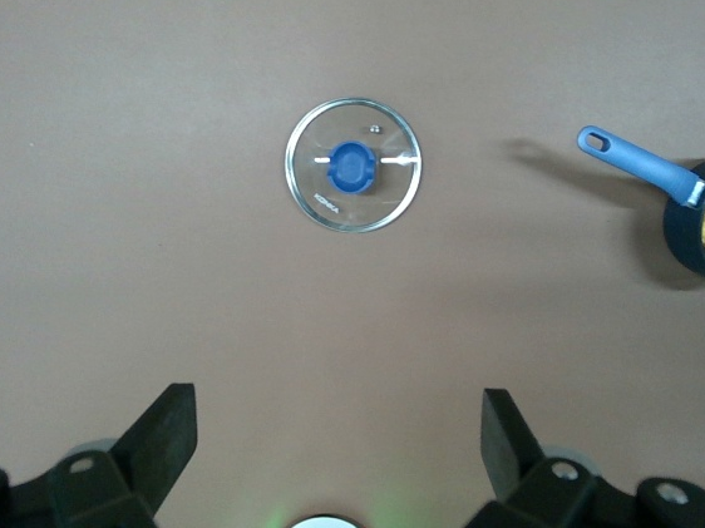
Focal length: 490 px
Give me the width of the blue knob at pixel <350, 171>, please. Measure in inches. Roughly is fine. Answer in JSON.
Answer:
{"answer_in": 2}
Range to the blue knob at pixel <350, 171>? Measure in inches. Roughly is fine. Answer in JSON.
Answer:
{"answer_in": 23}
